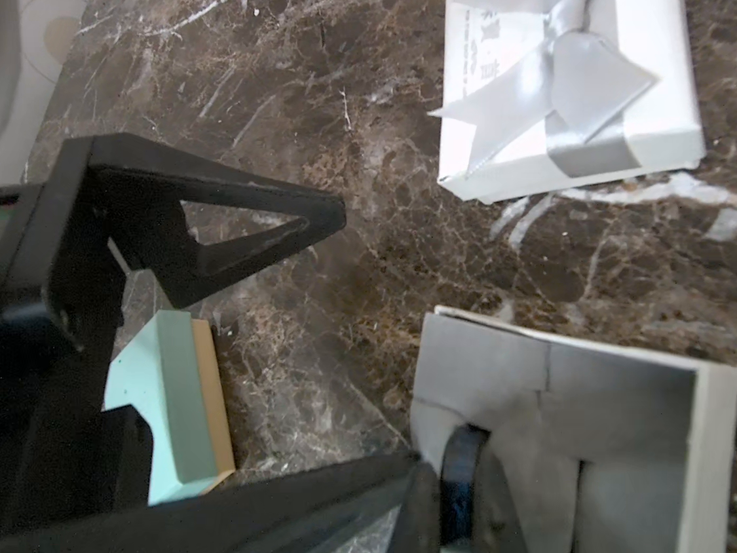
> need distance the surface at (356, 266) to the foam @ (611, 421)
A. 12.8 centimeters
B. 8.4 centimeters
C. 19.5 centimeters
A.
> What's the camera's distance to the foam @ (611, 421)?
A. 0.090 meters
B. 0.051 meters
A.
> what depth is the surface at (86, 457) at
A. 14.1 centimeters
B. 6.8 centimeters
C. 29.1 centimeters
A.
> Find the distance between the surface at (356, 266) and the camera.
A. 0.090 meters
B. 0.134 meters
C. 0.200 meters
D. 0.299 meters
C.
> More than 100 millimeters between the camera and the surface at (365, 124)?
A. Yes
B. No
A.
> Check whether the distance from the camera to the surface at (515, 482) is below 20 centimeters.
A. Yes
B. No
A.
